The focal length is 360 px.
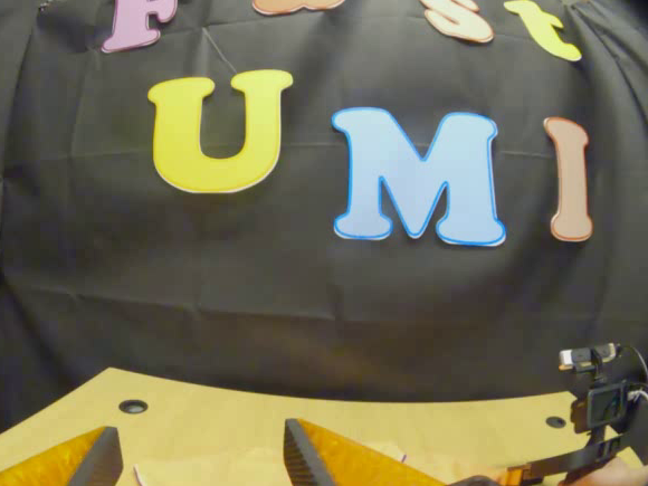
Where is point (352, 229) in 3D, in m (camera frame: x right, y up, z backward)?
(0.041, 0.021, -0.508)

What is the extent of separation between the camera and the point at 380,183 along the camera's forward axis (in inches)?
19.84

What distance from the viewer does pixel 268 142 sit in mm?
505

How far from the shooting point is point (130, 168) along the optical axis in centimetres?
51.6

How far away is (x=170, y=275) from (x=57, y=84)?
51.7 cm

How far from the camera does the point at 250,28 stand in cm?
49.9

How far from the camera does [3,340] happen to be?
490 millimetres

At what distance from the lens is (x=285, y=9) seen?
489mm

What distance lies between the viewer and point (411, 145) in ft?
1.626

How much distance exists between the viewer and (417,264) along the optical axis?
1.676 feet

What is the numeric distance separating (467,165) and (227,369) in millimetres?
509

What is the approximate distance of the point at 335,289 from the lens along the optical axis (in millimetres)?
524

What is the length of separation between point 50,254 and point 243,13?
2.033ft

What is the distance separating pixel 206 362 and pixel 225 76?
0.530 meters

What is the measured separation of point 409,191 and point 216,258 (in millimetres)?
310

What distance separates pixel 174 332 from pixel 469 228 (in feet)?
1.605

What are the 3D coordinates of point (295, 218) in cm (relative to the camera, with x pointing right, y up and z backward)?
(-4.1, 4.1, -52.2)

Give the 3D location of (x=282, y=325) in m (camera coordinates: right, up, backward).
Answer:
(-0.060, -0.141, -0.525)
